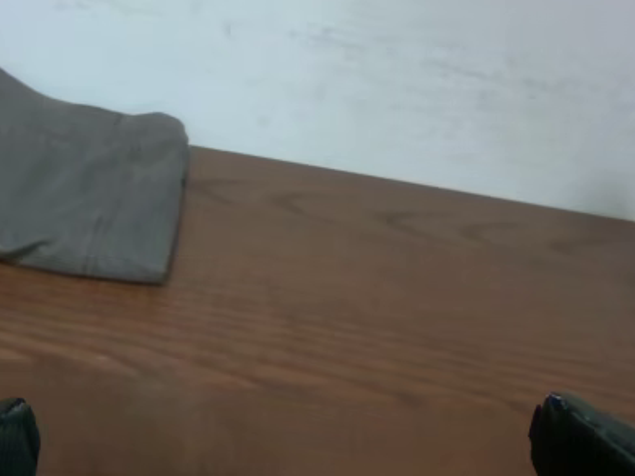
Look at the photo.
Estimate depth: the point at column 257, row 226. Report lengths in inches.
18.7
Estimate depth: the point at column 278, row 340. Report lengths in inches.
14.1
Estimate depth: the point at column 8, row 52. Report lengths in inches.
20.6
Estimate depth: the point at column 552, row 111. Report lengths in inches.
24.2
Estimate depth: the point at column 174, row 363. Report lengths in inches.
12.5
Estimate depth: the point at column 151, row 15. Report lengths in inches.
20.5
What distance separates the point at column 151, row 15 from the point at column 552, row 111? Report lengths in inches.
17.8
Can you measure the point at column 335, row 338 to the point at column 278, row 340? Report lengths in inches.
1.7
